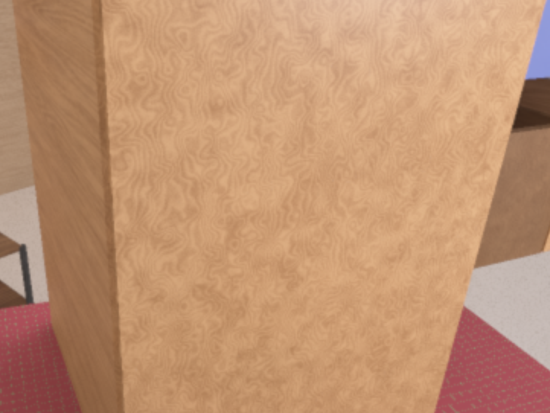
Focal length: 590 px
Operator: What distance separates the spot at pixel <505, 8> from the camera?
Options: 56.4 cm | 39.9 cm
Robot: 39.9 cm
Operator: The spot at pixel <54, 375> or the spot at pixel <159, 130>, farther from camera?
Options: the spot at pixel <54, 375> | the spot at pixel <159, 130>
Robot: the spot at pixel <54, 375>
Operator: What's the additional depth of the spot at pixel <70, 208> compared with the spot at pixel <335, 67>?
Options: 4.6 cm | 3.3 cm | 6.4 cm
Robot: 6.4 cm
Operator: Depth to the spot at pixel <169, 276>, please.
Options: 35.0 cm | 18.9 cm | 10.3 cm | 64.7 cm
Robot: 35.0 cm
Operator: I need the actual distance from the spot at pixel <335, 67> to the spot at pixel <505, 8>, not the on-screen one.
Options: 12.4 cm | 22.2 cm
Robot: 12.4 cm
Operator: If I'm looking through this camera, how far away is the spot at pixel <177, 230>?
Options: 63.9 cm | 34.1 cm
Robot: 34.1 cm
